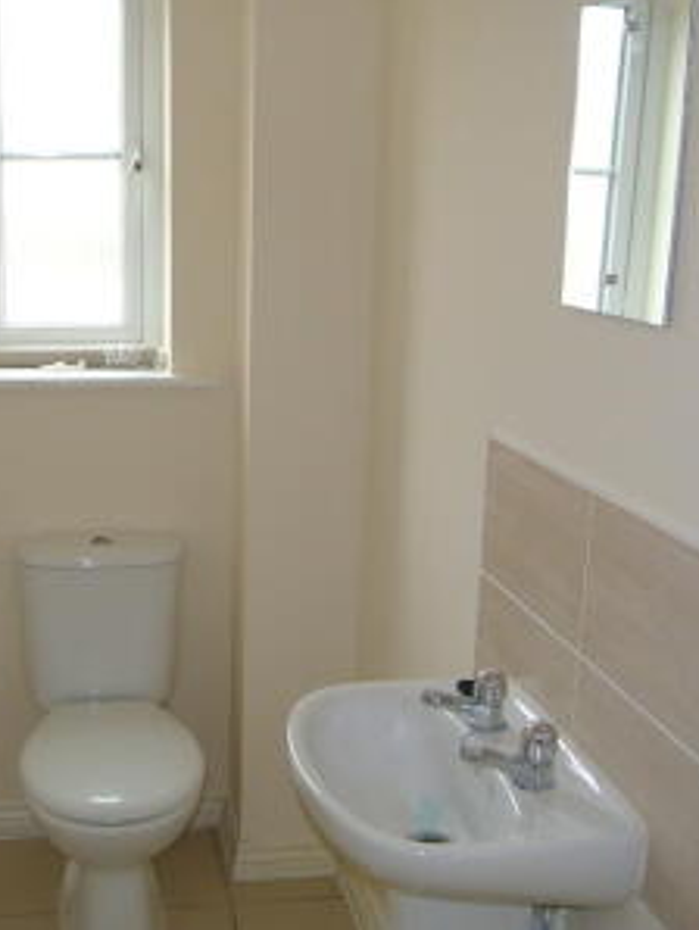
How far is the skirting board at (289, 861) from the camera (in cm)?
259.6
